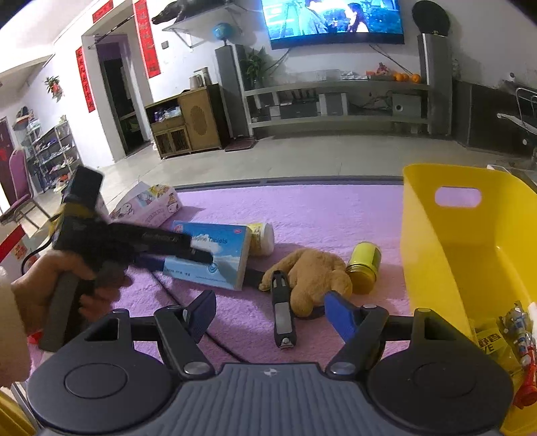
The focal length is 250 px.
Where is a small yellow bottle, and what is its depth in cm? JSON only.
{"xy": [262, 238], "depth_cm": 32.2}
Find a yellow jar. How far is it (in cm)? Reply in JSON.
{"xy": [364, 265], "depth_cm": 25.8}
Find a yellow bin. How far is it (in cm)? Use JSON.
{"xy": [436, 255], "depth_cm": 15.5}
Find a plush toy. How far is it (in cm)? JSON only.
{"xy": [312, 275], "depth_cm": 25.5}
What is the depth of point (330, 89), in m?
1.911
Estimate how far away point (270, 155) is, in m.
1.878
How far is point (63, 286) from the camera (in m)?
0.166
